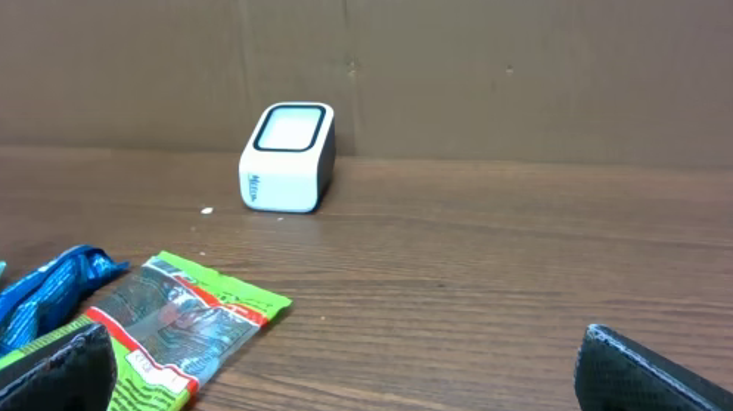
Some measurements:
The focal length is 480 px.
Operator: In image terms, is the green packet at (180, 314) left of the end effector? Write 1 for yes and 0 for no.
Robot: 1
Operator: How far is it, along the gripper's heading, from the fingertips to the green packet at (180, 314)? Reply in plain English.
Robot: The remaining forward travel before the fingers are even with the green packet at (180, 314) is 8.3 in.
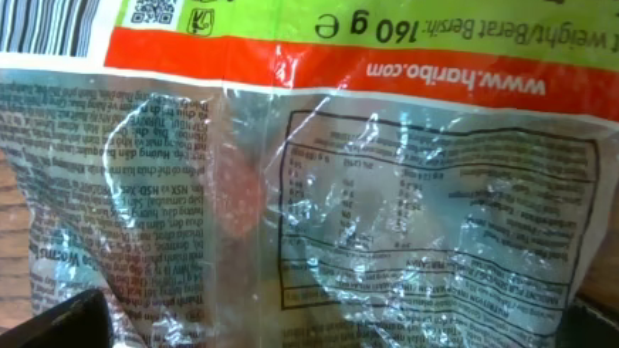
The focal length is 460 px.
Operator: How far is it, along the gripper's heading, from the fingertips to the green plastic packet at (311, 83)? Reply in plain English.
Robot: The remaining forward travel before the fingers are even with the green plastic packet at (311, 83) is 0.3 in.
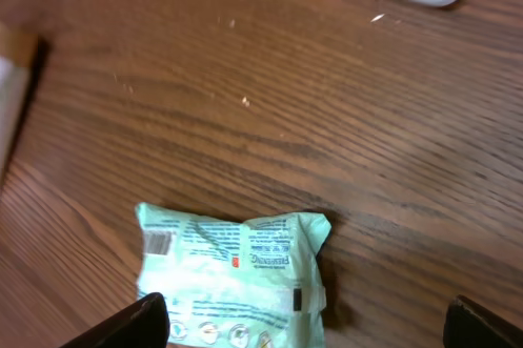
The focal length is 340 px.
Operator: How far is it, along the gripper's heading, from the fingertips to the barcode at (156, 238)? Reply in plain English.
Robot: The remaining forward travel before the fingers are even with the barcode at (156, 238) is 3.5 in.
